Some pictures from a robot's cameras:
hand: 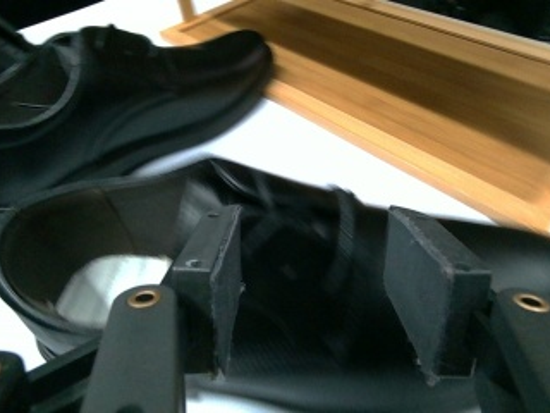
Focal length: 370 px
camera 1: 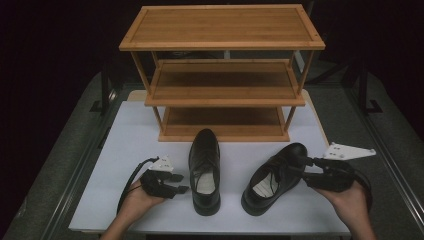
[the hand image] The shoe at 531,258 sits 172 mm from the camera.
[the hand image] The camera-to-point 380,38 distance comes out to 417 mm.
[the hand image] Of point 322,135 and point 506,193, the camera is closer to point 506,193.
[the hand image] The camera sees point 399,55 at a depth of 390 mm.
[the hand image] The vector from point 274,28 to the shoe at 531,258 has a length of 394 mm.
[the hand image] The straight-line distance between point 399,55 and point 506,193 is 204 mm.
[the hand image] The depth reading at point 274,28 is 457 mm.
